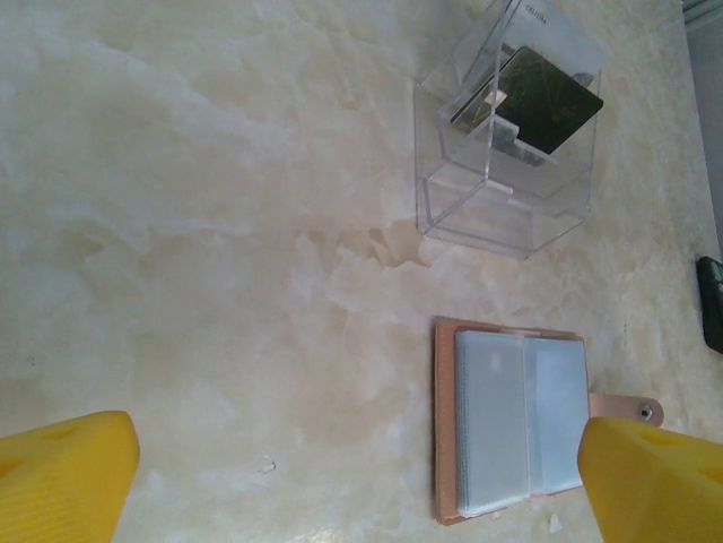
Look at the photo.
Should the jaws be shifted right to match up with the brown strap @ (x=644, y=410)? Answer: Yes
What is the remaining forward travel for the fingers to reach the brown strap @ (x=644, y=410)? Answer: 6.9 inches
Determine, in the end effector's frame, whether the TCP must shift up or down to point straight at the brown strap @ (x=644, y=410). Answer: Down
